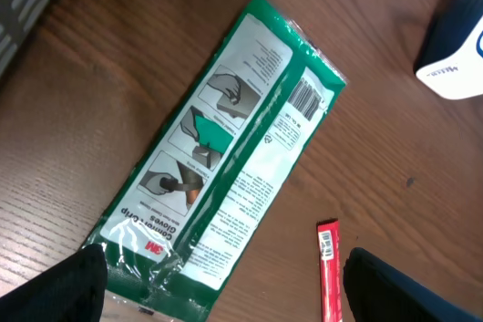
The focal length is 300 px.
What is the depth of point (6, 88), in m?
0.222
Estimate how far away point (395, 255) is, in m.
0.398
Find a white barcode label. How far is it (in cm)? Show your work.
Position in the image: (325, 236)
Endpoints: (324, 231), (327, 259)
Size in pixels = sqrt((327 - 324)**2 + (259 - 231)**2) = 28 px
True size ~ 3.3 cm
Distance from the camera = focal length * true size / size in pixels = 300 * 3.3 / 28 = 35.4 cm
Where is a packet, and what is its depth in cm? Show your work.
Position in the image: (175, 227)
Endpoints: (132, 300), (303, 36)
Size in pixels = sqrt((303 - 132)**2 + (300 - 36)**2) = 315 px
True size ~ 30.2 cm
Distance from the camera = focal length * true size / size in pixels = 300 * 30.2 / 315 = 28.8 cm
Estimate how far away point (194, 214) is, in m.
0.271
